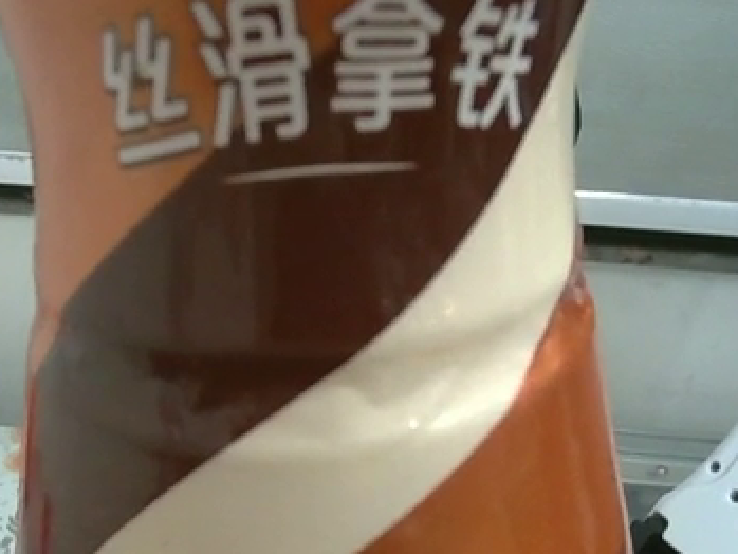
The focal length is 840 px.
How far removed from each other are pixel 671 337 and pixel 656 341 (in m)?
0.014

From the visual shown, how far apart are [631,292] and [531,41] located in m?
0.723

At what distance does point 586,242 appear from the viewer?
723 mm

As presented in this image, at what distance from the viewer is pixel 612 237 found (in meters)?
0.723

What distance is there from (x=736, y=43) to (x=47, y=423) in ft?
2.279

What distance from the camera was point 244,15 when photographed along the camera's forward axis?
5.1 centimetres

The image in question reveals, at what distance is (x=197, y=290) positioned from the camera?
0.054 m

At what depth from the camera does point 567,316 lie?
0.063m

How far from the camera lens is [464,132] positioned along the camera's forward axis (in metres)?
0.056

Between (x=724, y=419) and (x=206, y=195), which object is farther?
(x=724, y=419)

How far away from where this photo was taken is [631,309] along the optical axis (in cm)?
75.2

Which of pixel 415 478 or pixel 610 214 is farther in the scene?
pixel 610 214

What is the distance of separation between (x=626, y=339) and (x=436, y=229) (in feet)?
2.445

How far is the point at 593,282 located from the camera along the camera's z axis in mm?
738

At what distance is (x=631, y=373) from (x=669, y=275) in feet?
0.321

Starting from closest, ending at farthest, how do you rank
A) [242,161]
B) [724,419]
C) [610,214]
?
[242,161], [610,214], [724,419]

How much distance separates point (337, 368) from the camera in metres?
0.055

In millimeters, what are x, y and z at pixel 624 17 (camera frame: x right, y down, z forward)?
(191, -193, 649)

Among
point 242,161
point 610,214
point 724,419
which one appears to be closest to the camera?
point 242,161

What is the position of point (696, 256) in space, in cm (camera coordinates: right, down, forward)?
(28.2, -1.6, 73.8)

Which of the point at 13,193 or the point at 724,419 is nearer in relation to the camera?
the point at 13,193

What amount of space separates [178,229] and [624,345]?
0.755 meters

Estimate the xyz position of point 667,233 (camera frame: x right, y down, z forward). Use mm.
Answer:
(252, -36, 727)
